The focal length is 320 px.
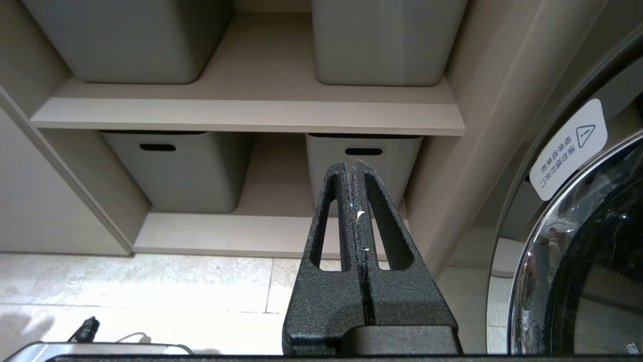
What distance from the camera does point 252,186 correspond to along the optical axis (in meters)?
0.984

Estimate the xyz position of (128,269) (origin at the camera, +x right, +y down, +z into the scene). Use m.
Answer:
(-0.500, 0.232, 0.846)

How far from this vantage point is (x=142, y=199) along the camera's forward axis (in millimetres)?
883

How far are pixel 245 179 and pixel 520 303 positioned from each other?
79.1 cm

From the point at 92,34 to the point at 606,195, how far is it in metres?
0.713

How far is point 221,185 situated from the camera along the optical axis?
828 mm

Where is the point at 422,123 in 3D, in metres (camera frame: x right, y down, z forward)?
(0.168, -0.094, 0.545)

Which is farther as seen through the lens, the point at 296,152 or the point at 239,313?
the point at 296,152

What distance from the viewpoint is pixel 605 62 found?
27.0 cm

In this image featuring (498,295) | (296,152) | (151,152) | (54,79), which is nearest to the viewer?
(498,295)

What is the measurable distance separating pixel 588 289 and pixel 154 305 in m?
0.836

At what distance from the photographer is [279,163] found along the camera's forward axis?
3.429 ft

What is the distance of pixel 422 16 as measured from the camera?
19.82 inches

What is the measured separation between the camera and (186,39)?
1.840 feet

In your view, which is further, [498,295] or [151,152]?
[151,152]

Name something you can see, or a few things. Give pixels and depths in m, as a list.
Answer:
- washing machine door (582, 251): 0.313 m

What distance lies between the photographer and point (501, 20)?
426mm

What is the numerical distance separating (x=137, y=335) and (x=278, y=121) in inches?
23.50
